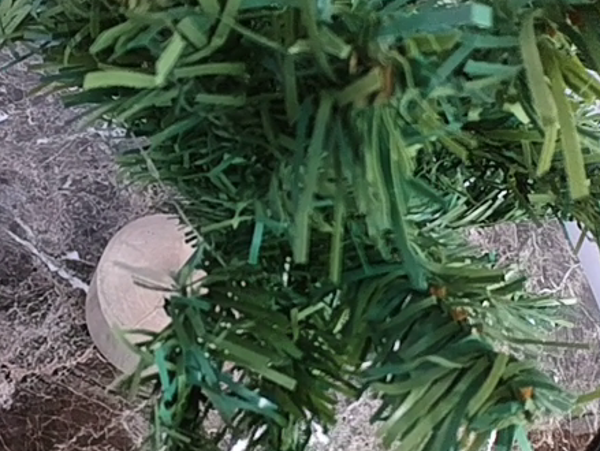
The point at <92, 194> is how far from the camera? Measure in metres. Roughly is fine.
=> about 0.31 metres
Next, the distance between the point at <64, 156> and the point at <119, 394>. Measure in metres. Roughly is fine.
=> about 0.17 metres
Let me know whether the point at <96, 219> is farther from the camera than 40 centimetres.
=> nope
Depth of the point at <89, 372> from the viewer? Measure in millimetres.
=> about 253 millimetres
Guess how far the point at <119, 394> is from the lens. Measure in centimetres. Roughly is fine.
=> about 26 centimetres
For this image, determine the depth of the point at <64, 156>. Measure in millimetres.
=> about 307 millimetres
